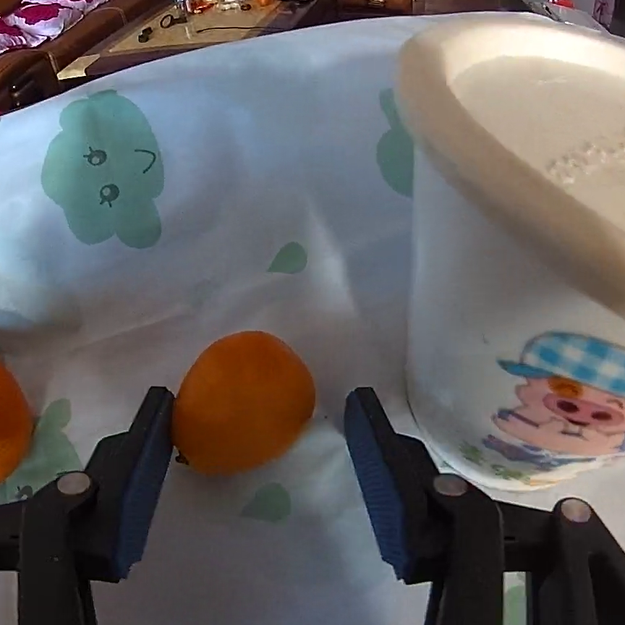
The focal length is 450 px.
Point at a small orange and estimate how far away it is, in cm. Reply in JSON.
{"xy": [242, 411], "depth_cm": 10.3}
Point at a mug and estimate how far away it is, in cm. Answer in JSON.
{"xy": [577, 292], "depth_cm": 4.1}
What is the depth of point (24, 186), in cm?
14.6
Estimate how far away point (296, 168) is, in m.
0.151
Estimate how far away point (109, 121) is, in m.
0.150
